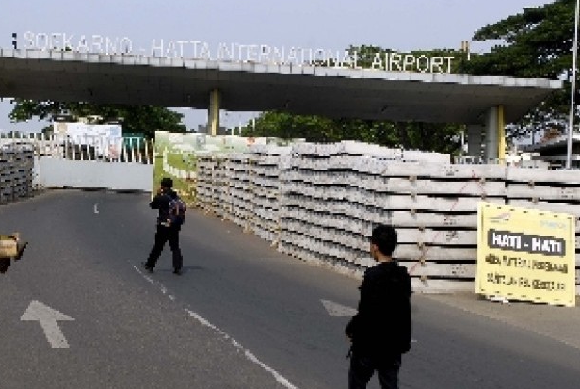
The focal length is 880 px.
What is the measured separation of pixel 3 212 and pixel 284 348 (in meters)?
21.4

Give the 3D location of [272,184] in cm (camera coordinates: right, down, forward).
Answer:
(-48, -29, 2429)

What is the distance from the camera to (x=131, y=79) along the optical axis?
188ft

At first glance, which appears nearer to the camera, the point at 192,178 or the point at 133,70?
the point at 192,178

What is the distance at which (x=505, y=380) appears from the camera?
30.8 feet

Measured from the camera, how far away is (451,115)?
65.2m

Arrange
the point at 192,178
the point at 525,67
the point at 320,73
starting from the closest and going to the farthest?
the point at 192,178 < the point at 320,73 < the point at 525,67

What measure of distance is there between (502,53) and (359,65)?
45.6 ft

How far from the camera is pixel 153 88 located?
198ft

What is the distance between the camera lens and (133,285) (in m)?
14.8

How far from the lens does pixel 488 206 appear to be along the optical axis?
15.5 meters

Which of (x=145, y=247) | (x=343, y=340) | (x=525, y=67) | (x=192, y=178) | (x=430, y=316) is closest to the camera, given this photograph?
(x=343, y=340)

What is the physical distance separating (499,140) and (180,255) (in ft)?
155

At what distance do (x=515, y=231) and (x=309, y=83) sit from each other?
41.8 m

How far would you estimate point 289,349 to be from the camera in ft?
34.0

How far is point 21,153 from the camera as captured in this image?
132ft

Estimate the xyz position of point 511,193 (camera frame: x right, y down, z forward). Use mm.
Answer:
(4094, -16, 16332)

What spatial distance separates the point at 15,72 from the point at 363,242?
1747 inches

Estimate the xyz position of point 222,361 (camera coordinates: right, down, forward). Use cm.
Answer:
(-74, 184, 962)

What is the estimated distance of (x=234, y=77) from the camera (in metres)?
55.8

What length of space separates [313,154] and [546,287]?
7.17 metres

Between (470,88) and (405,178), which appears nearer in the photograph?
(405,178)

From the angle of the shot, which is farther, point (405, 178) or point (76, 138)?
point (76, 138)
